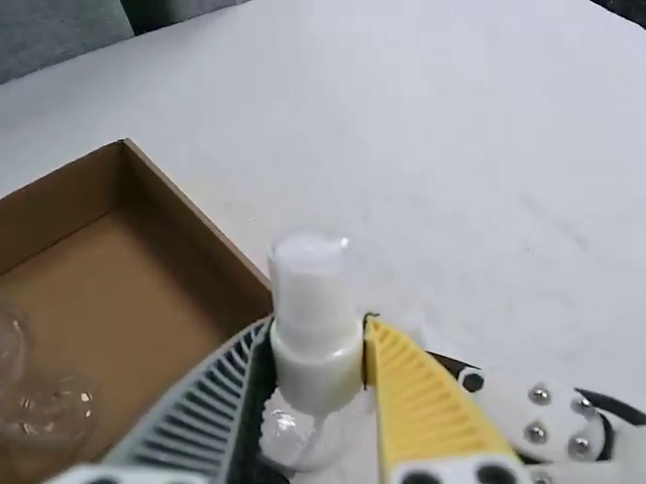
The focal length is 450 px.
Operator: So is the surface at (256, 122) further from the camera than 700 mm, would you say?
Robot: nope
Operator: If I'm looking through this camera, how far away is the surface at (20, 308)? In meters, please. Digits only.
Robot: 0.295
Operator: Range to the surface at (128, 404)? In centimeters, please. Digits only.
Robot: 26.6
